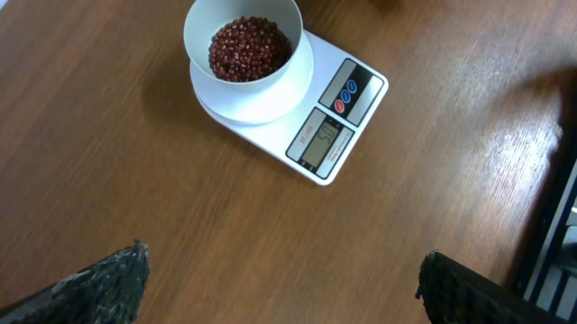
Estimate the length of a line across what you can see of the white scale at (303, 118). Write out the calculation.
Physical span ≈ 15.2 cm
Edge pixels: (250, 141), (315, 35)
Apparent span = √((315 - 250)² + (141 - 35)²) = 124 px
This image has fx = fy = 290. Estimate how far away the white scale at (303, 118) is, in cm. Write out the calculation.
Depth = focal length · physical span / apparent span = 290 · 15.2 / 124 = 35.5 cm
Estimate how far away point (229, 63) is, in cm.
32.4
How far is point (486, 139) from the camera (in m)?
0.350
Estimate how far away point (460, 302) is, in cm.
7.9
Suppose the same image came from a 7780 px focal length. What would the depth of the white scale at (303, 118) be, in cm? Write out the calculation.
Depth = focal length · physical span / apparent span = 7780 · 15.2 / 124 = 953.7 cm
